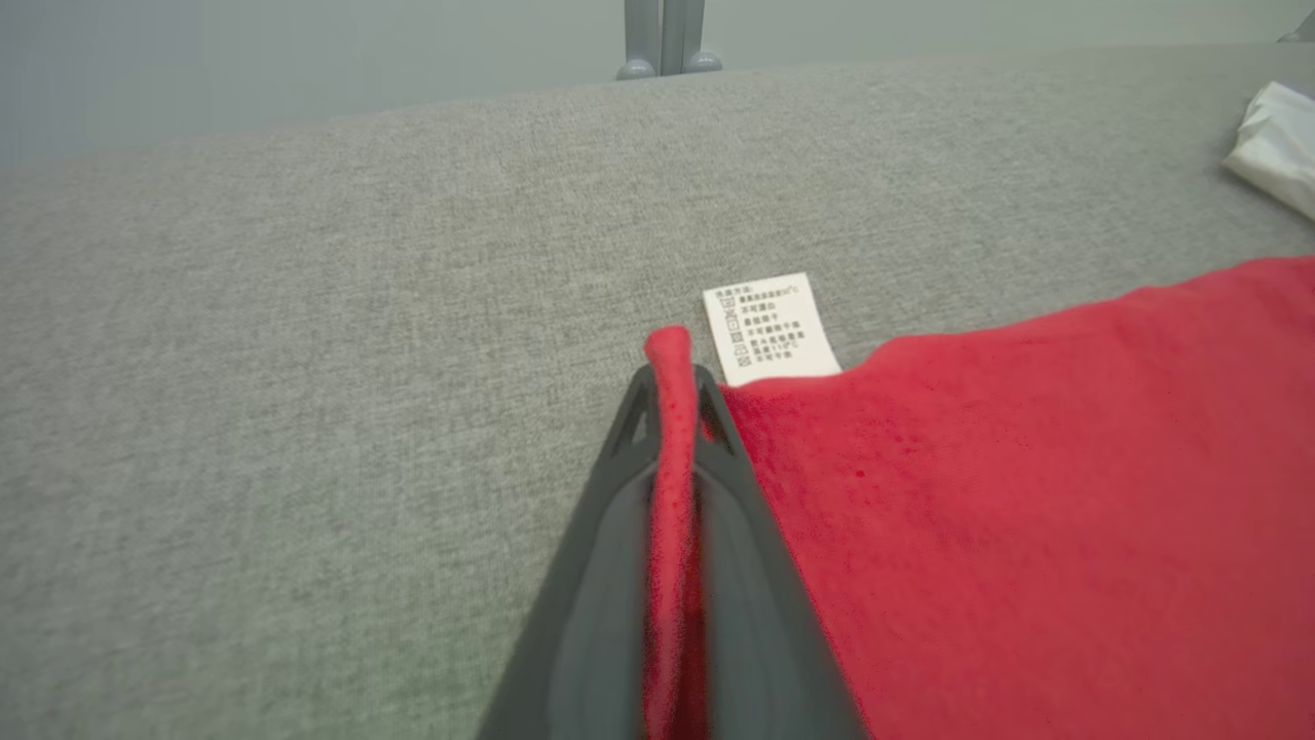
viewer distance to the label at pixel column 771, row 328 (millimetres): 114
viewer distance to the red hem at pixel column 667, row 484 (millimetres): 75
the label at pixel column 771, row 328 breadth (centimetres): 2.6
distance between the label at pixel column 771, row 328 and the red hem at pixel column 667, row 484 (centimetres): 5.3
